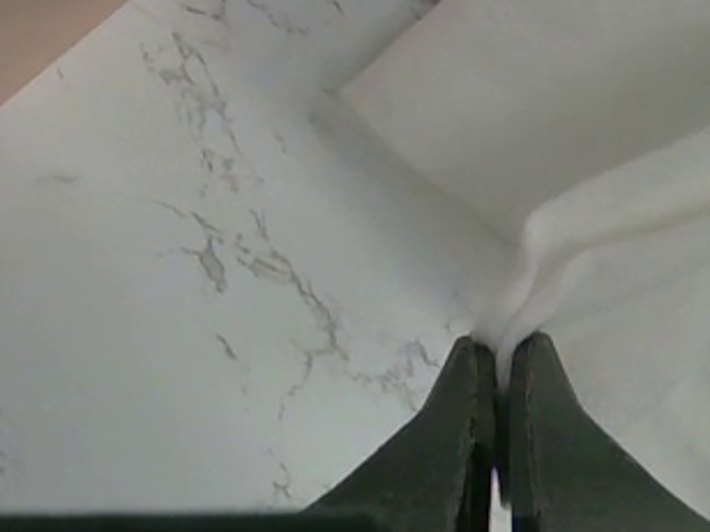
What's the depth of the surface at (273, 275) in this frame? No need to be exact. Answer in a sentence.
The surface at (273, 275) lies at roughly 0.22 m from the camera.
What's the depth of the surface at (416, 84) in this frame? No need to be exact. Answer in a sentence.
The surface at (416, 84) lies at roughly 0.19 m from the camera.
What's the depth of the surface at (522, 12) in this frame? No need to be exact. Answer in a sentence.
The surface at (522, 12) lies at roughly 0.18 m from the camera.
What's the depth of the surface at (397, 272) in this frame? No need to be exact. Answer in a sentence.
The surface at (397, 272) lies at roughly 0.21 m from the camera.
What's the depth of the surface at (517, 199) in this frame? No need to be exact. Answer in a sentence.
The surface at (517, 199) lies at roughly 0.20 m from the camera.
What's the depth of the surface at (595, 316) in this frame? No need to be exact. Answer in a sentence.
The surface at (595, 316) lies at roughly 0.18 m from the camera.
